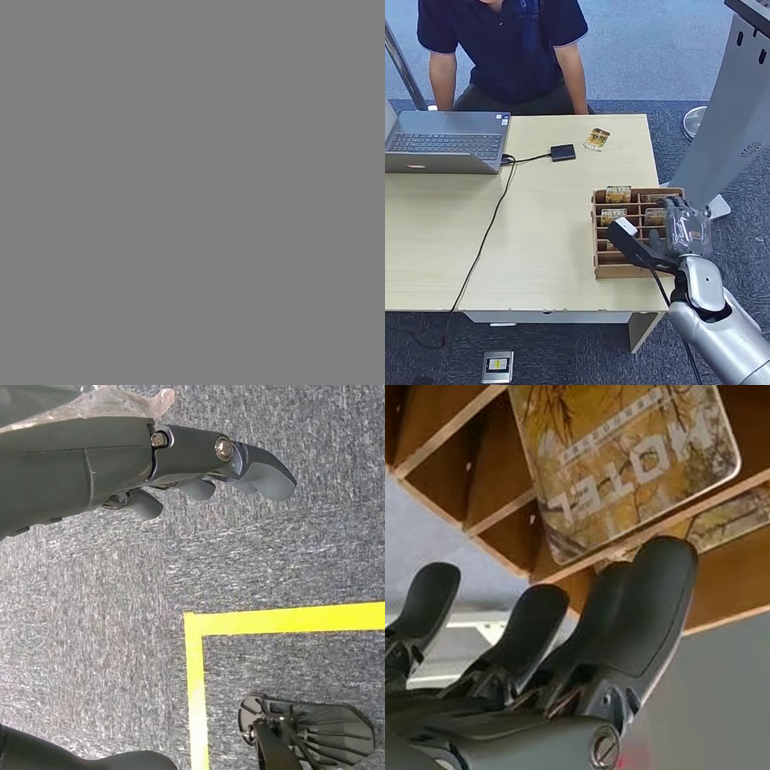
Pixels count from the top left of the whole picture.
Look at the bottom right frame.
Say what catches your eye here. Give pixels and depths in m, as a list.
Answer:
- hotel card [623,419]: 0.130 m

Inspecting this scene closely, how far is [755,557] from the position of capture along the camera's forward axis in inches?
6.28

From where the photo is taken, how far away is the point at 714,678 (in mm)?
733

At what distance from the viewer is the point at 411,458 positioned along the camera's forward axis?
0.156m

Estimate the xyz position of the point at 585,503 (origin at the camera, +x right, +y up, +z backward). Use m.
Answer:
(0.002, 0.016, -0.138)

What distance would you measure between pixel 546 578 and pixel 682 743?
557 mm

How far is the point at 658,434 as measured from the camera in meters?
0.125

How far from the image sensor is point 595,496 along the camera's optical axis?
0.136 m

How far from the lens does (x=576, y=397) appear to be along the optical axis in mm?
138

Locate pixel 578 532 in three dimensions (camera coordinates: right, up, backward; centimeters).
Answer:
(0.0, 1.0, -14.1)

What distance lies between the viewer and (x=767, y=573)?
0.512 feet

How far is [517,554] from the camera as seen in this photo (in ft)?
0.592
